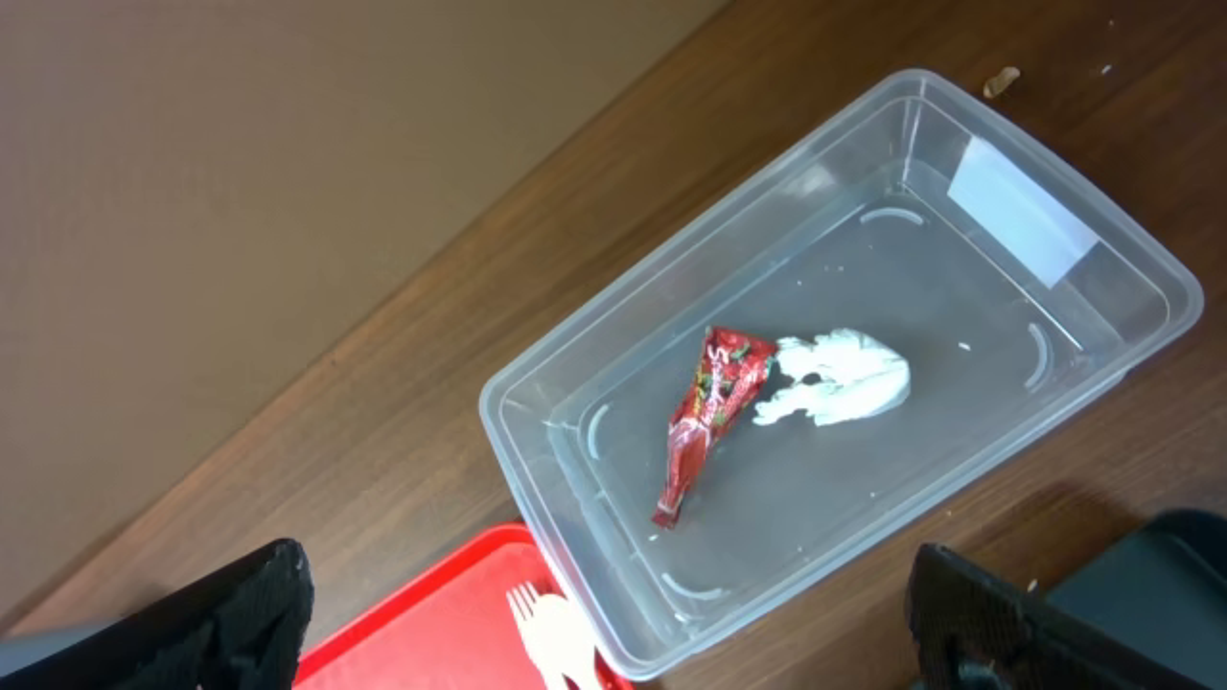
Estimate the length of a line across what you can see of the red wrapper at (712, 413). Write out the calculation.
Real size ≈ 13.4 cm
Edges: (665, 528), (745, 335)
Apparent size = √((745 - 665)² + (528 - 335)²) = 209 px
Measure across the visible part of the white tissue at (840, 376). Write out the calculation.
Real size ≈ 7.3 cm
Edges: (787, 376), (909, 376)
Apparent size = 909 - 787 = 122 px
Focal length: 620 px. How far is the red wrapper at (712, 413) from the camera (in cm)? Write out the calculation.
Depth = focal length × real size / apparent size = 620 × 13.4 / 209 = 39.8 cm
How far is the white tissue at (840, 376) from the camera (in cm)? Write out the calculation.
Depth = focal length × real size / apparent size = 620 × 7.3 / 122 = 37.1 cm
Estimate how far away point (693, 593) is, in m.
0.391
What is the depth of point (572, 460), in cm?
44.1
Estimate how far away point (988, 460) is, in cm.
27.6
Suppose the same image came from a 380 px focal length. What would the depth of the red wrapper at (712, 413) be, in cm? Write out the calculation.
Depth = focal length × real size / apparent size = 380 × 13.4 / 209 = 24.4 cm
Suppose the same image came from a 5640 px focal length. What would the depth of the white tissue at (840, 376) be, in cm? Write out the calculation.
Depth = focal length × real size / apparent size = 5640 × 7.3 / 122 = 337.5 cm
